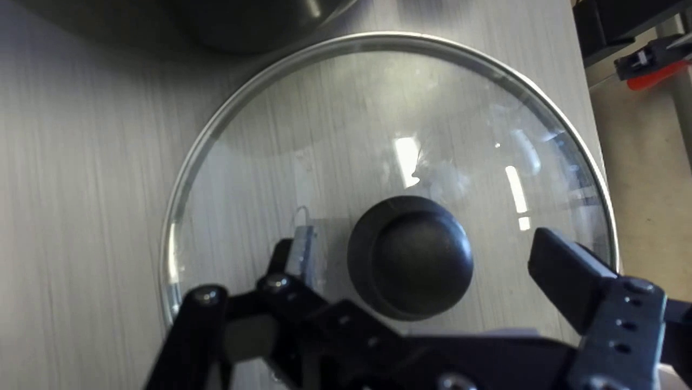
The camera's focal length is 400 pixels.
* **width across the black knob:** 0.057 m
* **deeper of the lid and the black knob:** the lid
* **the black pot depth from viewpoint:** 0.217 m
